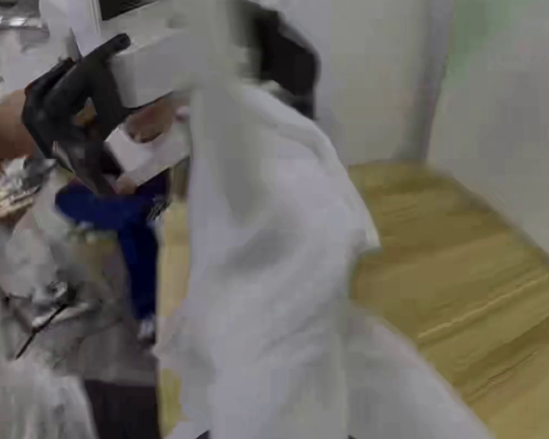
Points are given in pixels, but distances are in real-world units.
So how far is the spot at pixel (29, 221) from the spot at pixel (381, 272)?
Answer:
About 1.68 meters.
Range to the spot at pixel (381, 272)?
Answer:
About 0.49 meters.
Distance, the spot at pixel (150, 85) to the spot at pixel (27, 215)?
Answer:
About 1.66 meters.
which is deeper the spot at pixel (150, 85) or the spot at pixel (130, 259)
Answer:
The spot at pixel (130, 259).
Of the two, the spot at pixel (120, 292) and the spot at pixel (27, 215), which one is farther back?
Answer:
The spot at pixel (120, 292).
